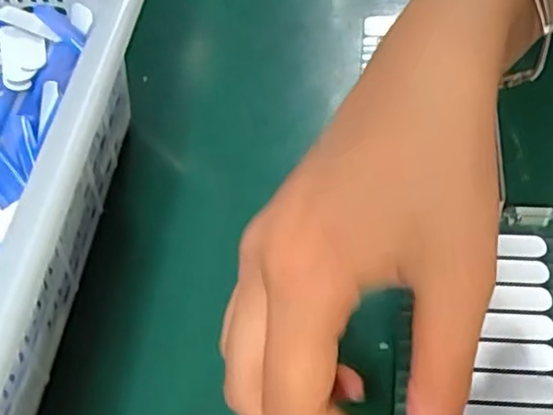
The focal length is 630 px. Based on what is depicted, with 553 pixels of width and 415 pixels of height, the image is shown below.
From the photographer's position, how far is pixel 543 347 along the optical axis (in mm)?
227

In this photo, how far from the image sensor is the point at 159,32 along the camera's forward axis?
0.38 m

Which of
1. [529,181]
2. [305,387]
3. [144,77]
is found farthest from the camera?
[144,77]

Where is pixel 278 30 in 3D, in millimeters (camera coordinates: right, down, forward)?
(3, -102, 365)

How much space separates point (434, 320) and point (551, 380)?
80 mm

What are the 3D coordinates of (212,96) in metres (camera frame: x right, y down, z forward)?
(-0.033, -0.060, 0.351)

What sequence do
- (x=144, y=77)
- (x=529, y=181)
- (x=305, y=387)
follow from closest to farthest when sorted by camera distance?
1. (x=305, y=387)
2. (x=529, y=181)
3. (x=144, y=77)

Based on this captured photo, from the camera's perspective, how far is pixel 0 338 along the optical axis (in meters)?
0.18

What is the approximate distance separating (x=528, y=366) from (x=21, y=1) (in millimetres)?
278

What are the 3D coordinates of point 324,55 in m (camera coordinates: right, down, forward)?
(0.027, -0.083, 0.345)

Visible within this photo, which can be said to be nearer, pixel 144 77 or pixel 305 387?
pixel 305 387

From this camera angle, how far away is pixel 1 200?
255 millimetres

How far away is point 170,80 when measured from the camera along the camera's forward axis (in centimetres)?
35.8

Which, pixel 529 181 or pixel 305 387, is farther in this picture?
pixel 529 181

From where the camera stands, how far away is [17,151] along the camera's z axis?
0.27m

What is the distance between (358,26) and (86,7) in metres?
0.14

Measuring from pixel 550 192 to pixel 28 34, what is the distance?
0.813 feet

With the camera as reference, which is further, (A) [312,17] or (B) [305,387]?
(A) [312,17]

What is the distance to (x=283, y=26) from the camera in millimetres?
364

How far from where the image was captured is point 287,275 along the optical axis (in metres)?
0.16

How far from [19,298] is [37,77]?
124 mm

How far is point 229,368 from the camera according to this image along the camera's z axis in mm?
192

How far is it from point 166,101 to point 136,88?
1.7cm
